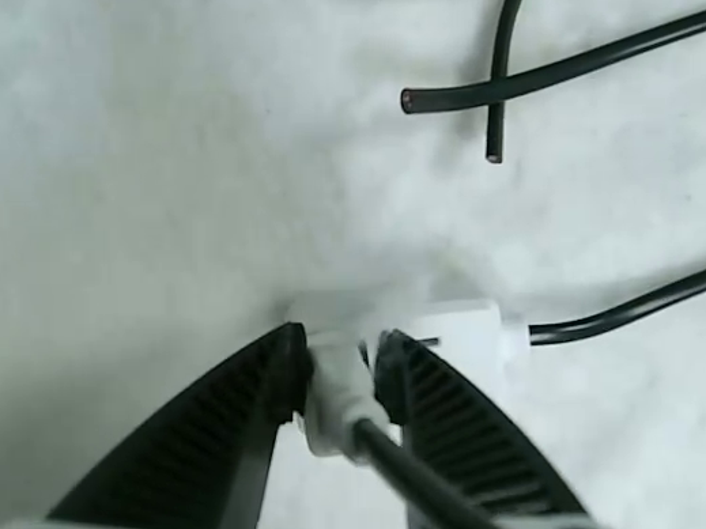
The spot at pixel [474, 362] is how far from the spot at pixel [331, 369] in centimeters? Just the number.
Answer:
4.4
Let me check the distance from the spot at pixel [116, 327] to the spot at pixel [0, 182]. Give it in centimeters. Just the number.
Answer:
4.6
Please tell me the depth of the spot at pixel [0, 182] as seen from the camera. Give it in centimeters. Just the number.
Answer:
15.3
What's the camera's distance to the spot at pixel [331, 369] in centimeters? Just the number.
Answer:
12.5
